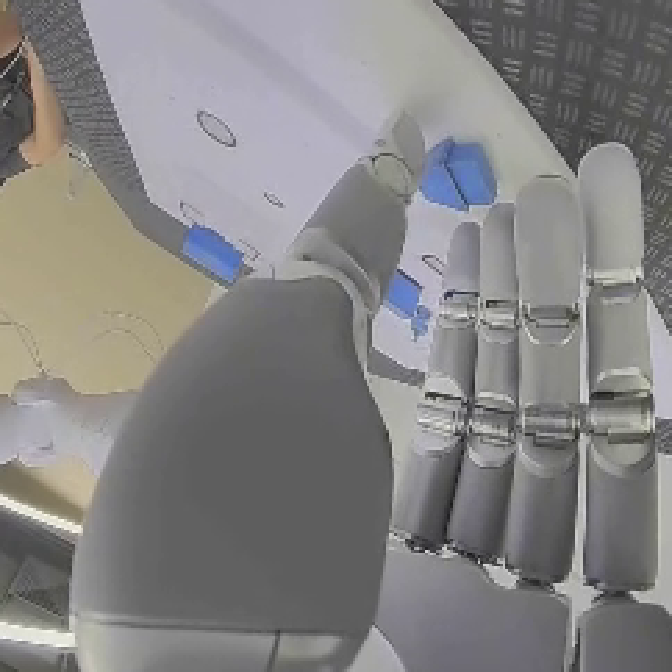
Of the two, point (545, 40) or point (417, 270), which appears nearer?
point (545, 40)

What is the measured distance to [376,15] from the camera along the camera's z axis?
9.4 cm

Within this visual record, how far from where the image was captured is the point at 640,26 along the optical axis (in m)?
0.059

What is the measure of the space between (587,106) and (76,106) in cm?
37.9

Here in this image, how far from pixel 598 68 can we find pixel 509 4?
27mm

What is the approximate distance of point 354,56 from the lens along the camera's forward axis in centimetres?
10.9

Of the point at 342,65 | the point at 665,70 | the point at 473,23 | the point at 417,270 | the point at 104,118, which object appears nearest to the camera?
the point at 665,70

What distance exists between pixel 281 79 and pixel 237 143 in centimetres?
6.2

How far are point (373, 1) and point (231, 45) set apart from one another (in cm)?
6.6

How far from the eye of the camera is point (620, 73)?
7.2 centimetres

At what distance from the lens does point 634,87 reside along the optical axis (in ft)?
0.236

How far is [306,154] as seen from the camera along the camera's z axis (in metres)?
0.167

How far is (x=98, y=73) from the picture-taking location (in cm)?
20.4

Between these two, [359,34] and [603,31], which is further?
[359,34]

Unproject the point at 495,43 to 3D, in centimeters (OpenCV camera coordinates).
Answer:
(4.3, -6.6, 8.8)

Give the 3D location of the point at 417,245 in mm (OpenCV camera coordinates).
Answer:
(39, -35, 177)

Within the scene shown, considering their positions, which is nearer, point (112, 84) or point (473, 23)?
point (473, 23)

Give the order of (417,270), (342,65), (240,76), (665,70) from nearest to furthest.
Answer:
(665,70)
(342,65)
(240,76)
(417,270)

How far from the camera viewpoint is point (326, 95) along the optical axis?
0.424 ft

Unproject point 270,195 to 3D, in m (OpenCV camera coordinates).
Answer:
(-0.039, -0.066, 0.219)

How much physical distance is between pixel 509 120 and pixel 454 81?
1.9cm

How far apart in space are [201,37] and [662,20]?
156 mm

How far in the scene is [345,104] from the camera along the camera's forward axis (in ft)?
0.421
